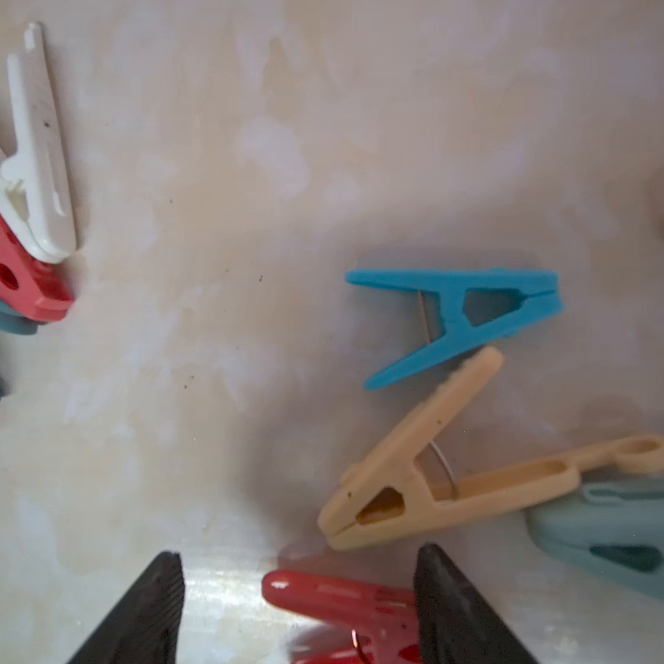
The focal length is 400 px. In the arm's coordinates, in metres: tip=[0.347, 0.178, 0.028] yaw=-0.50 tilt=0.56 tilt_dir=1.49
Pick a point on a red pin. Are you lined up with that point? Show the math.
Red pin: at (391, 651)
Spot straight below the gripper: (322, 543)
Gap right in the image ≈ 0.020 m
Gap up in the image ≈ -0.020 m
Image right, in the arm's axes = (cos(yaw), sin(yaw)) = (cos(-0.50), sin(-0.50)) = (0.878, -0.479)
Image up, in the arm's axes = (-sin(yaw), cos(yaw)) = (0.479, 0.878)
Move = gap right × image right + gap up × image up = 0.020 × (0.878, -0.479) + (-0.020) × (0.479, 0.878) = (0.008, -0.027) m
Goal = tip + move = (0.347, 0.178) + (0.008, -0.027) = (0.355, 0.151) m
Distance to move = √(0.008² + (-0.027)²) = 0.028 m
Lined up (within 0.02 m)? 0.028 ≥ 0.02, so no
